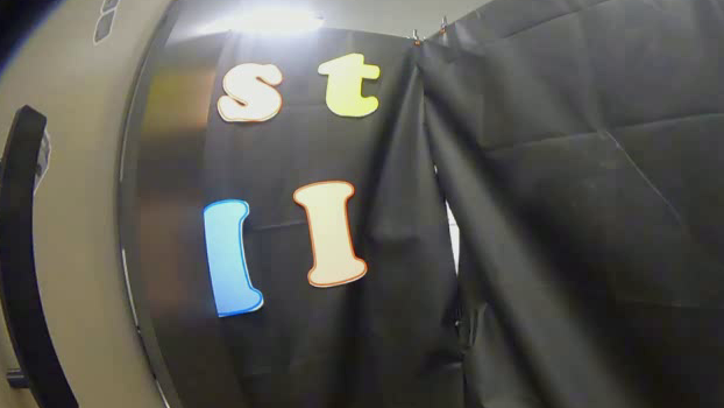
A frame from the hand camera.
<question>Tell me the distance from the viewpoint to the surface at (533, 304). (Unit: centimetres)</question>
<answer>Around 71.0 centimetres.</answer>
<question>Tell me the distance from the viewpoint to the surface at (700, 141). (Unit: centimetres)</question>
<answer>Around 40.6 centimetres.</answer>
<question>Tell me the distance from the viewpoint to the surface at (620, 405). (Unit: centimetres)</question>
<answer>Around 47.6 centimetres.</answer>
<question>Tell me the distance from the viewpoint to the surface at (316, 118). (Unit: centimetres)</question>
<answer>Around 111.2 centimetres.</answer>
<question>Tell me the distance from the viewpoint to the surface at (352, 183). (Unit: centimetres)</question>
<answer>Around 110.4 centimetres.</answer>
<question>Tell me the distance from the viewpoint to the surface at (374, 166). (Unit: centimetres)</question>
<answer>Around 114.1 centimetres.</answer>
